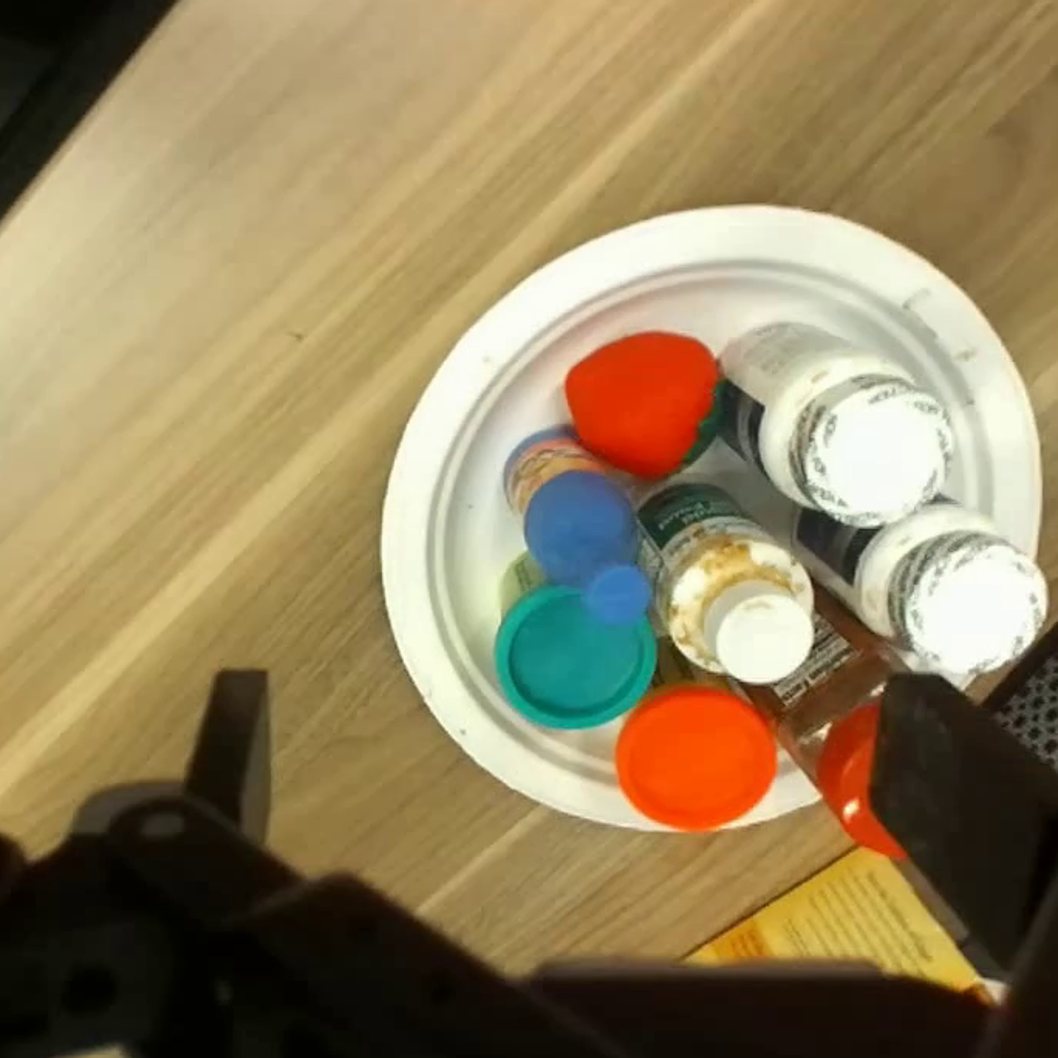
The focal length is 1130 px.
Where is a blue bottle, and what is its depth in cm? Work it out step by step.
Location: (566, 495)
Edge pixels: (528, 550), (633, 509)
Apparent size = sqrt((633 - 528)^2 + (550 - 509)^2) = 113 px
Actual size ≈ 3.2 cm
Depth = focal length * actual size / apparent size = 1130 * 3.2 / 113 = 32.0 cm
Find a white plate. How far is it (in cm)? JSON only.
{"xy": [710, 271], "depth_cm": 35.4}
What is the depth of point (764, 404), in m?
0.326
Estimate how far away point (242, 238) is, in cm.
36.7
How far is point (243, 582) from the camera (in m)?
0.407
